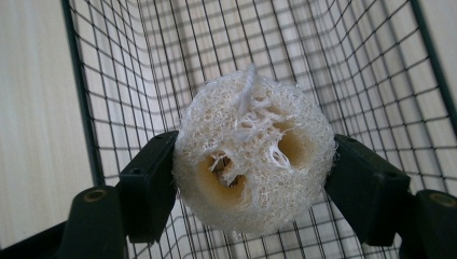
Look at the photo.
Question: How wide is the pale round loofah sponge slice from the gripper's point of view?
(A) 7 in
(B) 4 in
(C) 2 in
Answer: C

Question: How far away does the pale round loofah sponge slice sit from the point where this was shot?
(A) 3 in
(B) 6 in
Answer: A

